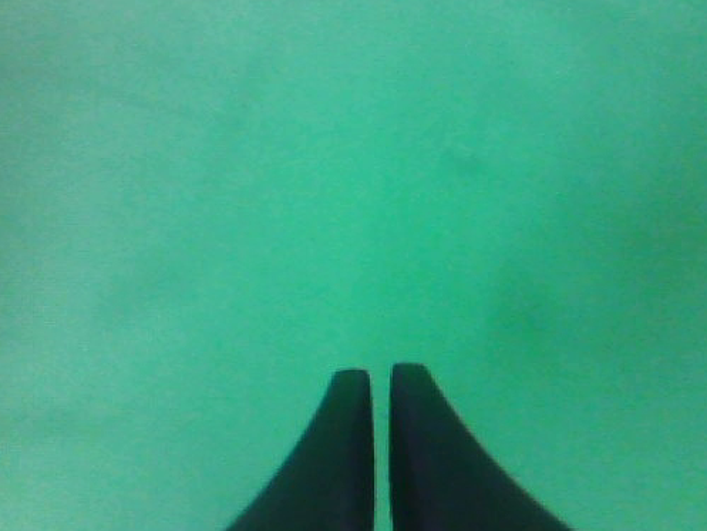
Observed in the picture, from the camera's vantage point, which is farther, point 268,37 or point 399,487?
point 268,37

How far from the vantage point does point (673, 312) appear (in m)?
0.214

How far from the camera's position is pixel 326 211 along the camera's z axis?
0.222 metres

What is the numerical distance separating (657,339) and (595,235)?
3.6cm

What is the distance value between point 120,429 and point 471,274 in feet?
0.397

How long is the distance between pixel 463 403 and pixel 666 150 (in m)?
0.098

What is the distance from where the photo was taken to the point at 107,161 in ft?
0.746

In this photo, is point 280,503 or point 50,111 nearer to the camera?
point 280,503

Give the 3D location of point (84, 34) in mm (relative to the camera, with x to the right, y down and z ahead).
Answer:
(-86, -74, 227)

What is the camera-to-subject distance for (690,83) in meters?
0.210

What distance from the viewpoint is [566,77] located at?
21.3 cm

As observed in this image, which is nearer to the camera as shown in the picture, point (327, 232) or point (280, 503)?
point (280, 503)

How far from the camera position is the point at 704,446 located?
0.706 ft

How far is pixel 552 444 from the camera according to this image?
21.9 centimetres

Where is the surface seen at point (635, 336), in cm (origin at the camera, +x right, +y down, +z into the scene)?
(8.5, 2.1, 21.5)

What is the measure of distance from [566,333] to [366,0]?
0.392ft

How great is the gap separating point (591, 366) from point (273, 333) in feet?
0.320

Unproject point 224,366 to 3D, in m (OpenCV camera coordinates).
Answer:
(-0.041, 0.032, 0.226)

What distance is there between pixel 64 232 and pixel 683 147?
0.193 meters

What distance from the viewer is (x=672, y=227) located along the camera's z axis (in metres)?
0.212

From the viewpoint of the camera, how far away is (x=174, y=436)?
228 millimetres
